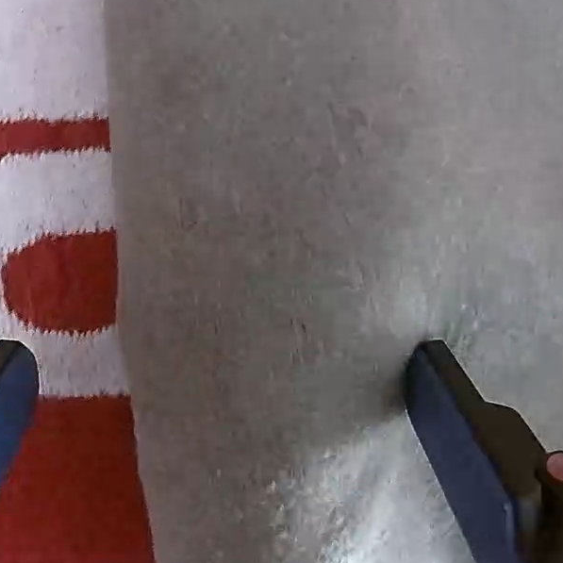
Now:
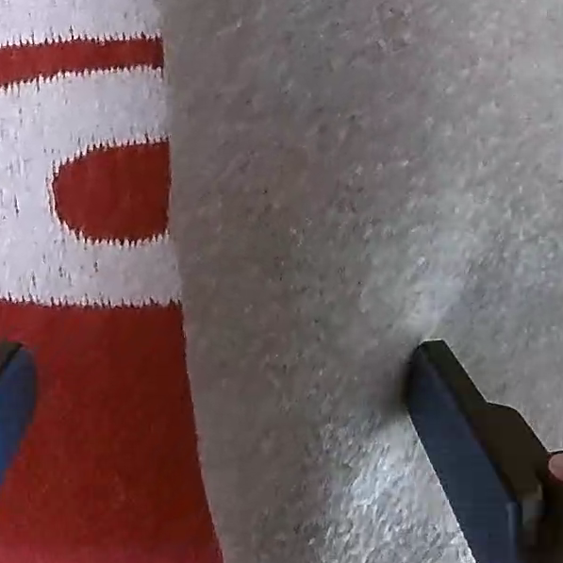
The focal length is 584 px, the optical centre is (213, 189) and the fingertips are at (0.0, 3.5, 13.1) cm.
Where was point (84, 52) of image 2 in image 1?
[33, 133]
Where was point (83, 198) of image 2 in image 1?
[31, 287]
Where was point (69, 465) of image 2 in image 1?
[23, 542]
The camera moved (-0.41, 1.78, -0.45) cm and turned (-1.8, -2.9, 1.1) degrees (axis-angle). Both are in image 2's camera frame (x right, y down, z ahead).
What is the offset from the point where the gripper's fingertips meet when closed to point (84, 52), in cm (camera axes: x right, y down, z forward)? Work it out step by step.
Same point in image 1: (33, 133)
Lens distortion: small
With the camera's turn undone = (33, 133) rotated by (1.8, 2.9, -1.1) degrees = (63, 119)
Disparity in y = 119 − 52 = 67 px
Pixels from centre = 119 − 189 = -70 px
Depth = (focal length × move down − pixels from centre × move ahead) / disparity = (584 × 1.78 − (-70) × (-0.45)) / 67 = (1039.52 − 31.5) / 67 = 1008.02 / 67 = 15.0 cm
Right of the camera ≈ -3.5 cm
Down from the camera ≈ -3.7 cm
From the fingertips = (right, down, depth) − fingertips = (-3.5, -3.7, 15.0) − (0.0, 3.5, 13.1) = (-3.5, -7.2, 1.9) cm
If I closed now, would that point be between the fingertips? no
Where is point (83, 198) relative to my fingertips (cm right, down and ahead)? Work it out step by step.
Same point in image 1: (31, 287)
Lens distortion: small
With the camera's turn undone = (31, 287) rotated by (1.8, 2.9, -1.1) degrees = (65, 270)
Disparity in y = 270 − 198 = 72 px
Pixels from centre = 270 − 189 = 81 px
Depth = (focal length × move down − pixels from centre × move ahead) / disparity = (584 × 1.78 − 81 × (-0.45)) / 72 = (1039.52 − (-36.45)) / 72 = 1075.97 / 72 = 14.9 cm
Right of the camera = (x − centre x) × depth / focal length = (83 − 213) × 14.9 / 584 = -3.3 cm
Down from the camera = (y − centre y) × depth / focal length = (198 − 189) × 14.9 / 584 = 0.2 cm
From the fingertips = (right, down, depth) − fingertips = (-3.3, 0.2, 14.9) − (0.0, 3.5, 13.1) = (-3.3, -3.3, 1.8) cm
If I closed now, would that point be between the fingertips? no
